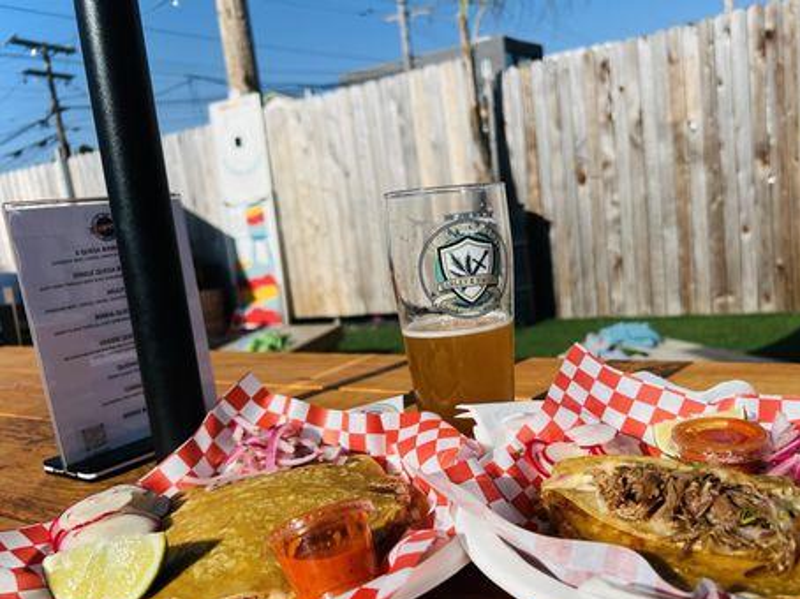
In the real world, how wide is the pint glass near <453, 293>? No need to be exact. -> I'd say 69 mm.
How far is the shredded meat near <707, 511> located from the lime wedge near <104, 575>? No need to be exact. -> Around 270 mm.
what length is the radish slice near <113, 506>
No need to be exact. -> Somewhere around 56 mm.
